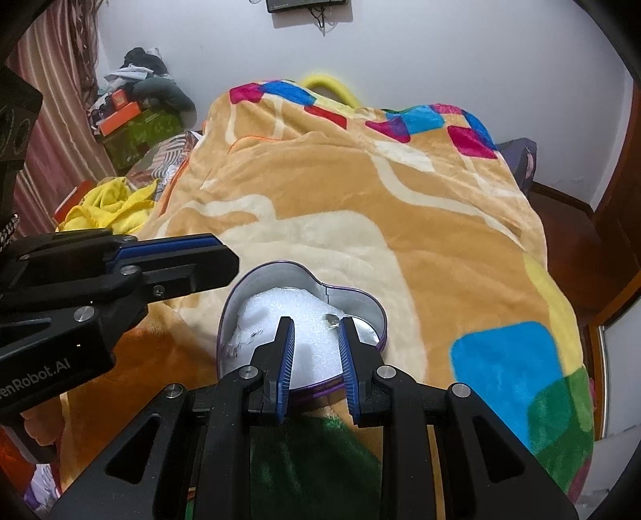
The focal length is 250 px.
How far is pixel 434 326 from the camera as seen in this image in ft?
0.496

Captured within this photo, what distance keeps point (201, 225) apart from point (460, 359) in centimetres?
26.0

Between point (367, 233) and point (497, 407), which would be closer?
point (497, 407)

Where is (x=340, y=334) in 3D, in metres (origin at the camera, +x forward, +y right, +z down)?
(0.106, 0.012, 0.031)

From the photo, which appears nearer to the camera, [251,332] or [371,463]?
[371,463]

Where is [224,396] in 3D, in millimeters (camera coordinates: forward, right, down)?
(64, -27, 40)

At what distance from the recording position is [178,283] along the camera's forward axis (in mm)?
83

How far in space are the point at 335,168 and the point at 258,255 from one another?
0.406ft

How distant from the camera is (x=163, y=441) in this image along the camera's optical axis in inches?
1.68

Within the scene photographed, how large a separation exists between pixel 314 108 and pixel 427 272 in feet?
1.641

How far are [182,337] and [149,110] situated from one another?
5.504ft

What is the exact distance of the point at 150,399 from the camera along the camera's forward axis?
0.125 m

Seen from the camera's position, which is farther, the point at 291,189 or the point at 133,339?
the point at 291,189

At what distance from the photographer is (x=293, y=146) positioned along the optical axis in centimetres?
27.8

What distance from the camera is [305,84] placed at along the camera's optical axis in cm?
107.7

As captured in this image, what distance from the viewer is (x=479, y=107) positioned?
2.938ft

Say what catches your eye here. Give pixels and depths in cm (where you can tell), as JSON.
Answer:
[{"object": "tin", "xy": [352, 304], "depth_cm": 15.2}, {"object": "ring", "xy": [330, 320]}]

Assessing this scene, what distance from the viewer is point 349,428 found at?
0.112 metres
